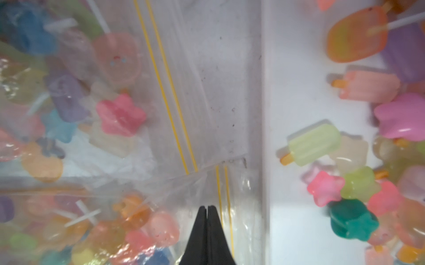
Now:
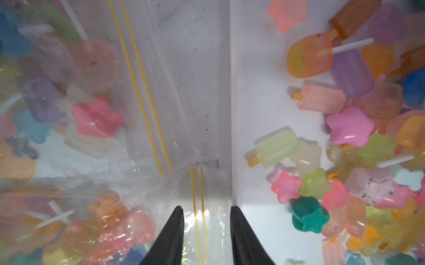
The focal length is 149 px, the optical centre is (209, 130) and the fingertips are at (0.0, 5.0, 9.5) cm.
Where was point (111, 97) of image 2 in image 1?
[134, 93]
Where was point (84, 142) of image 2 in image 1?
[108, 141]
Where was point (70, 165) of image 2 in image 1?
[95, 164]
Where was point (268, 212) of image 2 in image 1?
[302, 215]
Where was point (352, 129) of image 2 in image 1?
[408, 121]
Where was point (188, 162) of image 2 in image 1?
[214, 160]
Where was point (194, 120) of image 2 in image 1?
[220, 115]
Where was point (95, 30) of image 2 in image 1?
[118, 22]
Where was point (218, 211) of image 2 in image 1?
[244, 213]
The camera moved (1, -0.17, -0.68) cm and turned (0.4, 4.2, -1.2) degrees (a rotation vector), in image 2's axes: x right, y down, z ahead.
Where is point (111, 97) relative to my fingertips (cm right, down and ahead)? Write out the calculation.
Match in image 1: (134, 93)
Lens distortion: small
With the camera's turn undone = (134, 93) rotated by (-0.4, -4.2, 1.2) degrees = (121, 91)
Shift in x = 121 - 111 = 10 px
Pixels from centre = 121 - 209 = -88 px
Depth = (focal length · move right - pixels from centre · move ahead) / shift = (149 · 1 - (-88) · (-0.68)) / 10 = (149 - 59.84) / 10 = 89.16 / 10 = 8.9 cm
Right of the camera ≈ -5.9 cm
Down from the camera ≈ -1.8 cm
From the fingertips = (right, down, depth) - fingertips = (-5.9, -1.8, 8.9) - (0.0, 5.0, 9.5) = (-5.9, -6.8, -0.6) cm
Would the fingertips close on that exact spot? no
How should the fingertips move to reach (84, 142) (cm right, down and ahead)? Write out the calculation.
Match in image 1: (108, 141)
Lens distortion: small
With the camera's turn undone = (108, 141) rotated by (-0.4, -4.2, 1.2) degrees = (91, 140)
Shift in x = 91 - 84 = 7 px, too small to triangulate
Estimated depth ≈ 9.3 cm
Right of the camera = (x - centre x) · depth / focal length = (84 - 209) · 9.3 / 149 = -7.8 cm
Down from the camera = (y - centre y) · depth / focal length = (142 - 130) · 9.3 / 149 = 0.7 cm
From the fingertips = (right, down, depth) - fingertips = (-7.8, 0.7, 9.3) - (0.0, 5.0, 9.5) = (-7.8, -4.3, -0.2) cm
Would the fingertips close on that exact spot? no
